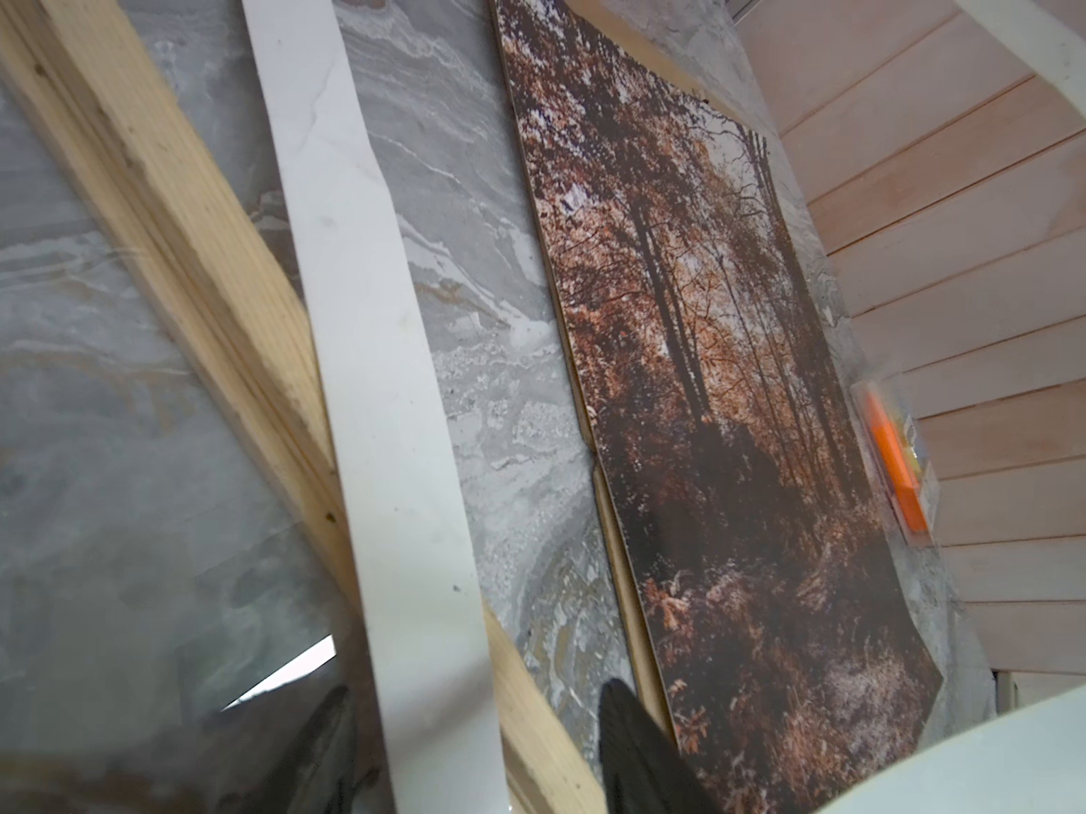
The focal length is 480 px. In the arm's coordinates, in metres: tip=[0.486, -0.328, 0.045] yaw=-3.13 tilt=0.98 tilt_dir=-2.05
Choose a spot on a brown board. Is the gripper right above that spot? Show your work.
Brown board: pixel (799, 676)
Where the gripper would land: (453, 708)
Offset right in the image: about 0.207 m
Offset up in the image: about -0.006 m, after correcting for the viewing angle (in raw pixels, the point is above the landing spot)
Image right, in the arm's axes = (cos(yaw), sin(yaw)) = (cos(-3.13), sin(-3.13)) = (-1.000, -0.012)
Image up, in the arm's axes = (-sin(yaw), cos(yaw)) = (0.012, -1.000)
Move = offset right * image right + offset up * image up = 0.207 * (-1.000, -0.012) + (-0.006) * (0.012, -1.000) = (-0.207, 0.004) m
New position = tip + move = (0.486, -0.328) + (-0.207, 0.004) = (0.279, -0.324) m
Length of the move = sqrt((-0.207)^2 + 0.004^2) = 0.207 m
Lined up (within 0.02 m)? 0.207 >= 0.02, so no
